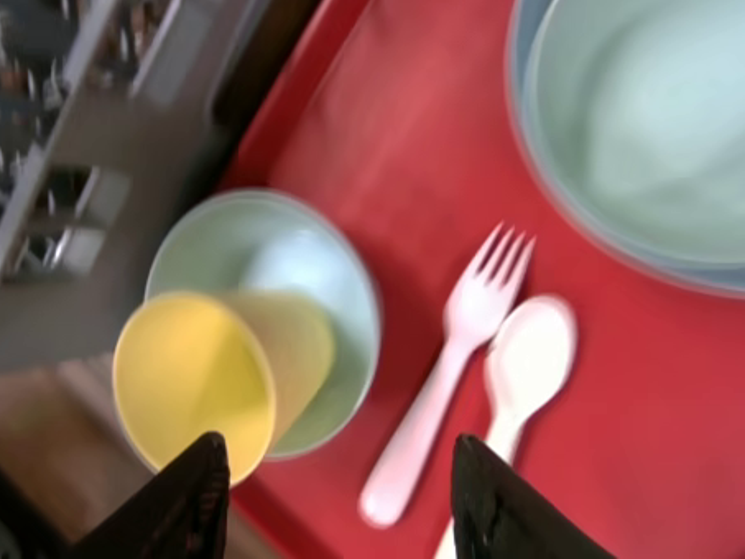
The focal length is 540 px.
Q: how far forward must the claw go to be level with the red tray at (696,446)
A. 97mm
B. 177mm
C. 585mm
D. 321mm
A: A.
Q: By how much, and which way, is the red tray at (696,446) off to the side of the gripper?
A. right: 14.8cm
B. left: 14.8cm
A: A.
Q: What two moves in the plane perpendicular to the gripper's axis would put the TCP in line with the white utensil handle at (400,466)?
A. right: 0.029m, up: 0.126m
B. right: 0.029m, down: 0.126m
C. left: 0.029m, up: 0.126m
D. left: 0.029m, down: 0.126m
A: B.
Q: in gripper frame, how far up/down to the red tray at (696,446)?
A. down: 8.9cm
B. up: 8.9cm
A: A.
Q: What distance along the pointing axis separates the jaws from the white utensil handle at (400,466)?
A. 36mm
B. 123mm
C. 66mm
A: B.
